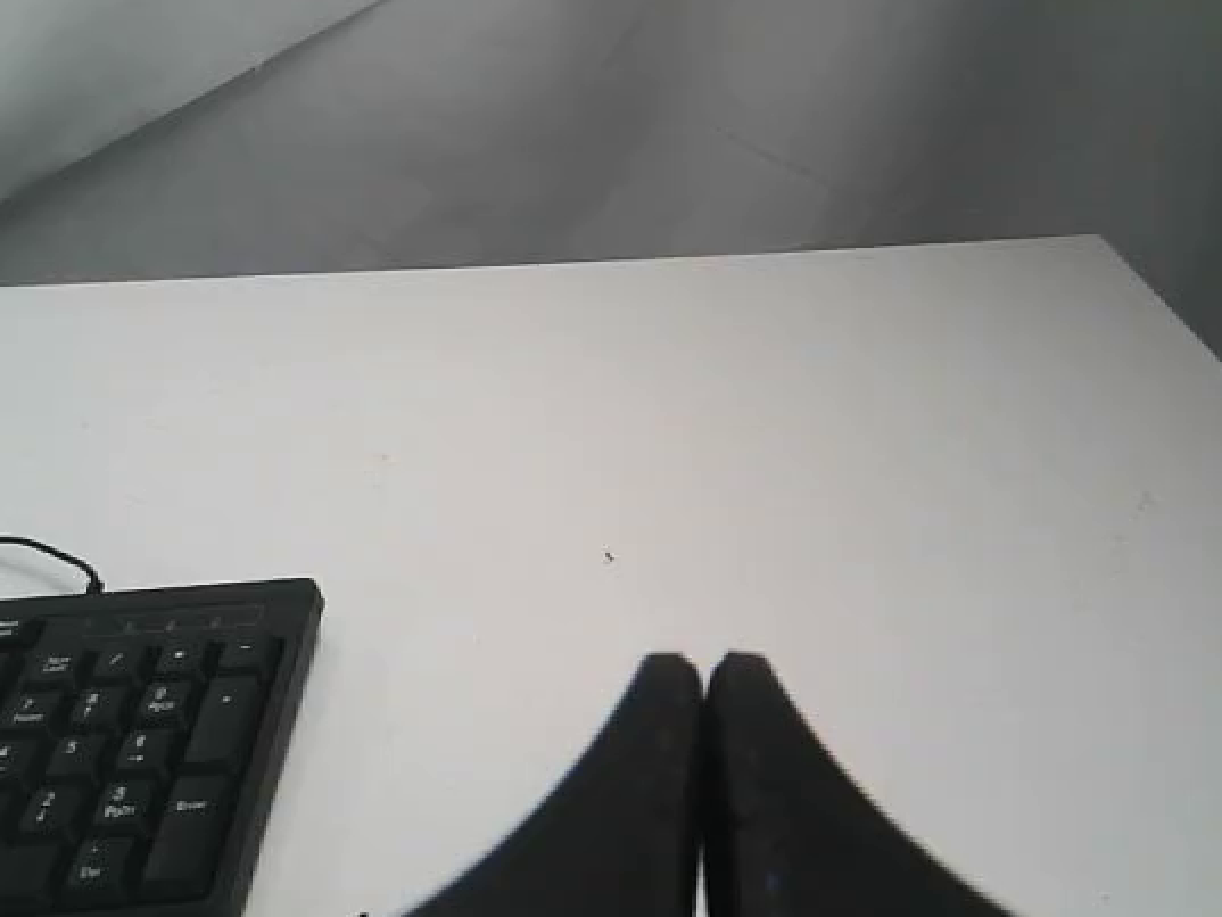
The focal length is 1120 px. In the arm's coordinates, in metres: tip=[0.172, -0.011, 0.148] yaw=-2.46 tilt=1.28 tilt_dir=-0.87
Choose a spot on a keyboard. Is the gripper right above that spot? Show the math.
Keyboard: at (121, 765)
Spot straight below the gripper: below the picture
Offset right in the picture ≈ -0.165 m
Offset up in the picture ≈ 0.130 m
Picture right, in the arm's axes = (cos(yaw), sin(yaw)) = (cos(-2.46), sin(-2.46)) = (-0.777, -0.630)
Picture up, in the arm's axes = (-sin(yaw), cos(yaw)) = (0.630, -0.777)
Move = offset right * picture right + offset up * picture up = -0.165 * (-0.777, -0.630) + 0.130 * (0.630, -0.777) = (0.210, 0.003) m
Target = tip + move = (0.172, -0.011) + (0.210, 0.003) = (0.382, -0.008) m
Distance to move = sqrt(0.210^2 + 0.003^2) = 0.210 m
Lined up (within 0.02 m)? 0.210 >= 0.02, so no
